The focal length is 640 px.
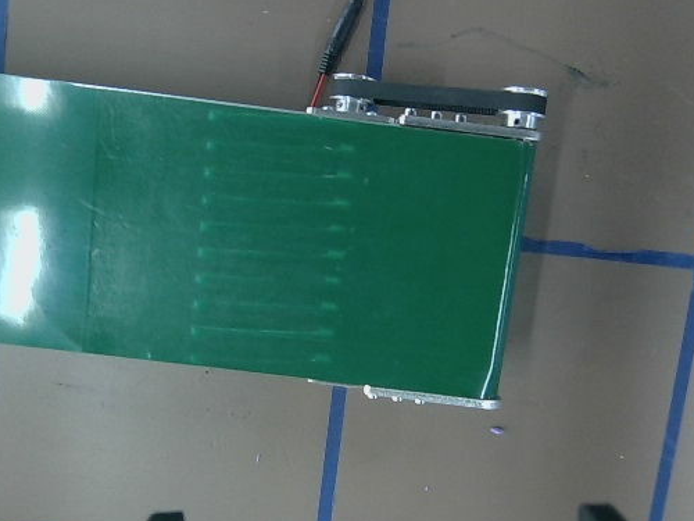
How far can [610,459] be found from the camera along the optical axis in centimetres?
45.7

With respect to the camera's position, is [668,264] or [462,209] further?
[668,264]

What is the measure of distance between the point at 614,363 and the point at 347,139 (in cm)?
24.9

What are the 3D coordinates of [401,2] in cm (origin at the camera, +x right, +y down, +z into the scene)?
(3.5, -16.6, 41.8)

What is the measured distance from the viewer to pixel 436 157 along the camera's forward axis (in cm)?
36.0

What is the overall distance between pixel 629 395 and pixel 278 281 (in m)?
0.267

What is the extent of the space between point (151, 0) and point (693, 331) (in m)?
0.425

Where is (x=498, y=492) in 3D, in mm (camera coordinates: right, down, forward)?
(109, 166, 456)

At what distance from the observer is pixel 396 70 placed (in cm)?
42.3

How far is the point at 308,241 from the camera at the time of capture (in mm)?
363

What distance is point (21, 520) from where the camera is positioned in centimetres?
44.4

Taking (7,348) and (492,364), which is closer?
(492,364)

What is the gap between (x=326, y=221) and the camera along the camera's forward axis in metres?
0.363

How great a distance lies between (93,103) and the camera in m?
0.351

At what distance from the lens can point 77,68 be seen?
0.414 meters

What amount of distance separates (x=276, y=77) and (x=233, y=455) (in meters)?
0.259

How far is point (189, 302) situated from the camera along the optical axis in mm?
364

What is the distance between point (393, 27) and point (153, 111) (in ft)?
0.547

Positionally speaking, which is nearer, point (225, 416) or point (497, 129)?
point (497, 129)

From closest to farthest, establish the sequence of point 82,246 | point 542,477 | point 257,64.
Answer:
point 82,246 < point 257,64 < point 542,477

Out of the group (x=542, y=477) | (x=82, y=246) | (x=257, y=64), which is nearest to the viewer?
(x=82, y=246)

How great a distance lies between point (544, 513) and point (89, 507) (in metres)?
0.325

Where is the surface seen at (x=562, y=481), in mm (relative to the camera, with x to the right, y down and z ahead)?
(154, 158, 457)
